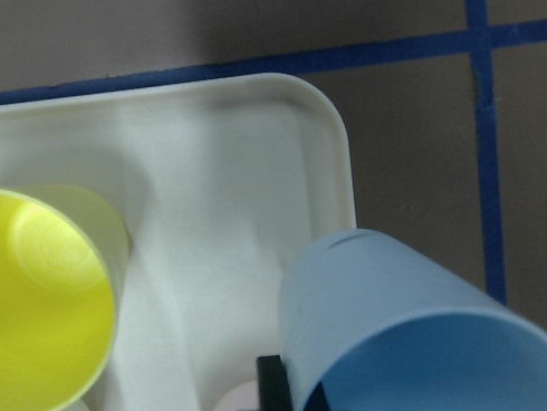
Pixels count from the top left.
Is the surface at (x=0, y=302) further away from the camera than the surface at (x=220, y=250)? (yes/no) no
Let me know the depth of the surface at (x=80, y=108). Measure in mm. approximately 229 mm
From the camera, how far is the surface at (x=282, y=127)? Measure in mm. approximately 239 mm
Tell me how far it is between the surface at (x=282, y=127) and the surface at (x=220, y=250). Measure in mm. approximately 65 mm
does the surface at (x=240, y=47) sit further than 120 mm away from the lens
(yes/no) yes
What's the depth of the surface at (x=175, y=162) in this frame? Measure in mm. approximately 238 mm
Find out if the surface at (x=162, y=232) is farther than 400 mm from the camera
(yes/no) no
